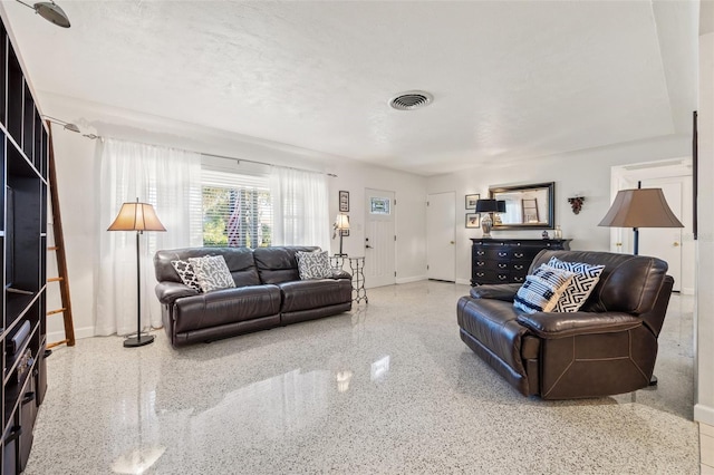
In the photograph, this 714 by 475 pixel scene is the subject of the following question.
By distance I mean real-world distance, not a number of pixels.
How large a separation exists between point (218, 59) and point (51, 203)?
2.21 m

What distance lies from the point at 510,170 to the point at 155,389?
5.99 metres

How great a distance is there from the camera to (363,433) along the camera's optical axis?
1.71 meters

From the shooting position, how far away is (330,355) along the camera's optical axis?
9.20 ft

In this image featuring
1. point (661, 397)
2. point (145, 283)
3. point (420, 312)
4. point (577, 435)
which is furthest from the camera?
point (420, 312)

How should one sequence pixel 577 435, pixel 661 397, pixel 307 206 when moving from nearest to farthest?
pixel 577 435
pixel 661 397
pixel 307 206

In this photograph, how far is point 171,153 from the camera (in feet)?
12.4

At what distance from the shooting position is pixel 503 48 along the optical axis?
2.29 meters

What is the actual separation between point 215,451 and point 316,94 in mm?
2810

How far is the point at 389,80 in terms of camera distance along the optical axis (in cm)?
277

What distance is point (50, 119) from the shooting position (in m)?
3.10

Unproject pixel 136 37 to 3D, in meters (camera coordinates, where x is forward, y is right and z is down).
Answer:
(2.18, -1.49, -1.35)

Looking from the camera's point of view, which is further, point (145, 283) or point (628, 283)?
point (145, 283)

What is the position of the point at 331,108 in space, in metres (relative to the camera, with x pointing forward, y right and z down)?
(3.38, -0.26, -1.35)

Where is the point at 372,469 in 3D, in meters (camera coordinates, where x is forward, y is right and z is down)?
(1.44, 0.07, 1.04)

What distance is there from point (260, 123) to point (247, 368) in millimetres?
2738

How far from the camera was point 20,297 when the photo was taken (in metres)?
1.76

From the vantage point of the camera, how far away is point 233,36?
2166 mm

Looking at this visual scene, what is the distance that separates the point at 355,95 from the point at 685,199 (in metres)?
5.33

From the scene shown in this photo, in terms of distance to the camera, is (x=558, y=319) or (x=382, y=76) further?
(x=382, y=76)

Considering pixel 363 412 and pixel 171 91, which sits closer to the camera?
pixel 363 412

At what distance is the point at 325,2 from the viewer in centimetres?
186

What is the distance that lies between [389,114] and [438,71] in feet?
3.14
